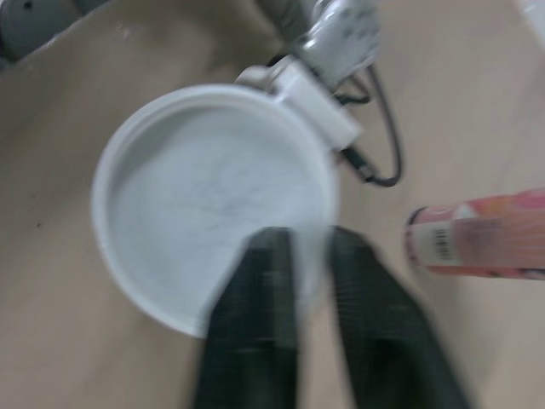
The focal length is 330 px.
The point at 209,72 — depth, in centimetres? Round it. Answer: Depth: 24 centimetres.
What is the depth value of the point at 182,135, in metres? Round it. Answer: It's about 0.10 metres away.
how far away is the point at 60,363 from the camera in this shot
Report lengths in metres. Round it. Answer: Looks like 0.19 metres.
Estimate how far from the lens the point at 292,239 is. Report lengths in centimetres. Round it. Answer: About 8 centimetres from the camera.
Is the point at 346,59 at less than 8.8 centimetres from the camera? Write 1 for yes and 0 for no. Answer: 0
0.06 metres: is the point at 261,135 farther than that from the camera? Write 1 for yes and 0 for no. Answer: 1
